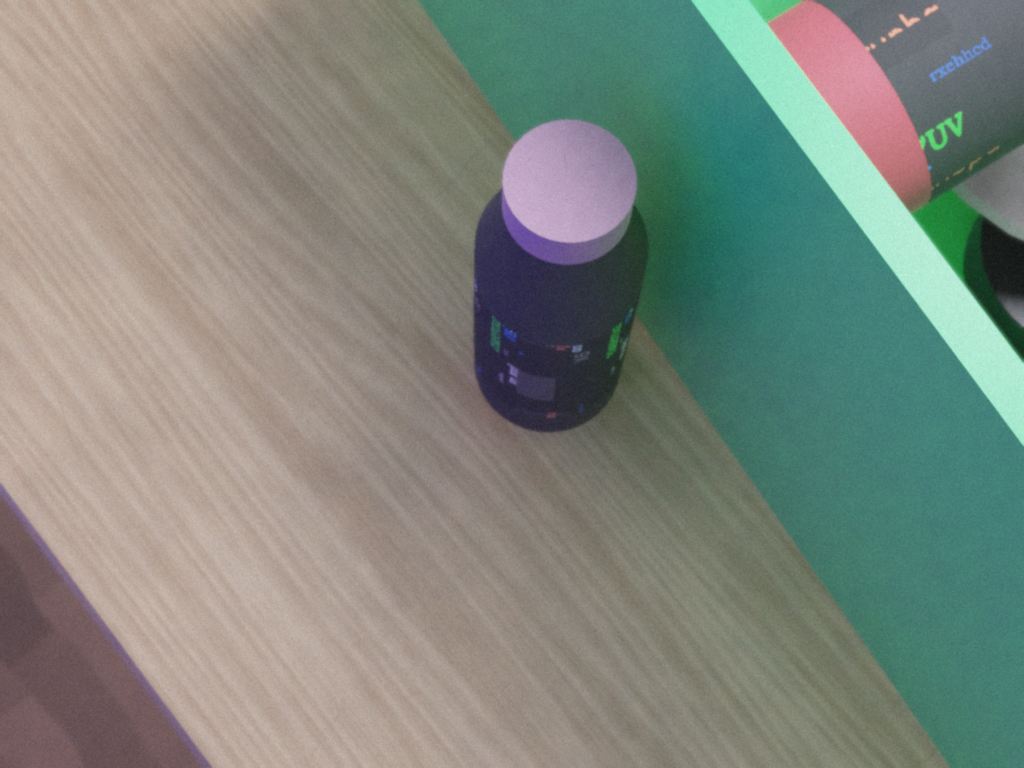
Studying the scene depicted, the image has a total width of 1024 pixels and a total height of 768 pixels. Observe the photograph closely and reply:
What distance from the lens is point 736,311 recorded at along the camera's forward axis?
1.453 ft

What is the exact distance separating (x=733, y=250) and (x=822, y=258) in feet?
0.16

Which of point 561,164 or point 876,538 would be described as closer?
point 561,164

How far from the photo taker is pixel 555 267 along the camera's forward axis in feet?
1.35

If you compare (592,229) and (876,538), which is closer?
(592,229)

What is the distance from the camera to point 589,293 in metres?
0.42

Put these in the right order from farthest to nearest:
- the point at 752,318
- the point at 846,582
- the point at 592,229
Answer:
1. the point at 846,582
2. the point at 752,318
3. the point at 592,229

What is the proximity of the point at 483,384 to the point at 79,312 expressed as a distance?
0.12 metres

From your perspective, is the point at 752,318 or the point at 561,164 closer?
the point at 561,164

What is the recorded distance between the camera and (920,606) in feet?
1.44

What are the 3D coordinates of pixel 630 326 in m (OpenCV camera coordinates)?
(0.031, -0.015, 0.463)

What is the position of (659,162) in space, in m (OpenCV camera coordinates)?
(0.036, -0.054, 0.435)

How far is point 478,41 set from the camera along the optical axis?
20.46 inches

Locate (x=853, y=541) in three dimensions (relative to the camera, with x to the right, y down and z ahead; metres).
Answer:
(0.087, 0.040, 0.457)

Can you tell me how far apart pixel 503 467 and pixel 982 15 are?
0.607 ft

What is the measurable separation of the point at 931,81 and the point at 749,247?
2.17 inches

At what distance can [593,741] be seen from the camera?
48.6cm

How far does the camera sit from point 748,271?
420 mm

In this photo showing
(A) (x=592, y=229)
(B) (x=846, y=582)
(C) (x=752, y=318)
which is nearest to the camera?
(A) (x=592, y=229)

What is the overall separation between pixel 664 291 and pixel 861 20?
0.10m

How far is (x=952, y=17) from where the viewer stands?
405 mm

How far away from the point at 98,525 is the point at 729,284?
0.629ft

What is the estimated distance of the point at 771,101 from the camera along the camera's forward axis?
14.09 inches
